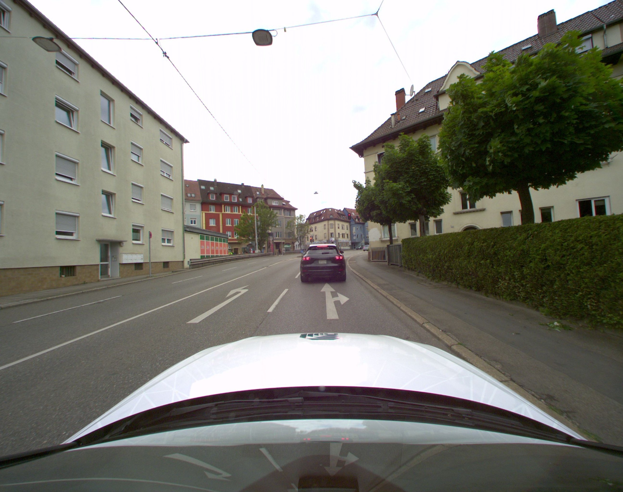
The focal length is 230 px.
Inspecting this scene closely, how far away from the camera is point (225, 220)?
5999cm

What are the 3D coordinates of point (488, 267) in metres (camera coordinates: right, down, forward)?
(3.89, 0.51, 5.24)

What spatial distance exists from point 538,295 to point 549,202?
1297 centimetres

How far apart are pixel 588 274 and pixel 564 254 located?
1.39 feet

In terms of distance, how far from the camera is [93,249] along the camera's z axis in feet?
43.3

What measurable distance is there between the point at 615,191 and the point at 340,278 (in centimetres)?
1447

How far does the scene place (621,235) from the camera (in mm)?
2920

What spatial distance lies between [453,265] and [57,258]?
17263mm

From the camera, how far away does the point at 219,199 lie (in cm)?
6104

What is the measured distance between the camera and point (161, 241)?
62.2 feet

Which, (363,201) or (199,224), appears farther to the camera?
(199,224)

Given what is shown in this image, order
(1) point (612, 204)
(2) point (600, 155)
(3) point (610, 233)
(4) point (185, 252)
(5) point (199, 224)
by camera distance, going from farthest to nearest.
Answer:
(5) point (199, 224) → (4) point (185, 252) → (1) point (612, 204) → (2) point (600, 155) → (3) point (610, 233)

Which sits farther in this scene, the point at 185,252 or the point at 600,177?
the point at 185,252

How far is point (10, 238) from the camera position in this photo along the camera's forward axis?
971 cm

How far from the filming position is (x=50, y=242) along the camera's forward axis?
1114 cm

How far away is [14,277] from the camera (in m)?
9.79

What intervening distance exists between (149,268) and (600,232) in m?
19.0

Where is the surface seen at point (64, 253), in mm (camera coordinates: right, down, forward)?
(-12647, 423, 11720)

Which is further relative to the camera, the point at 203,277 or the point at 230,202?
the point at 230,202

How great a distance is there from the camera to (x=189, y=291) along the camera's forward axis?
8995 millimetres

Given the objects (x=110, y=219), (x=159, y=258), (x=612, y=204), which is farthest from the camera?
(x=159, y=258)

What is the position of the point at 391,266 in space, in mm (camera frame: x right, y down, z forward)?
(4249, 1218, 13147)

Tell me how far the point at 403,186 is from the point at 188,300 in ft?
26.7
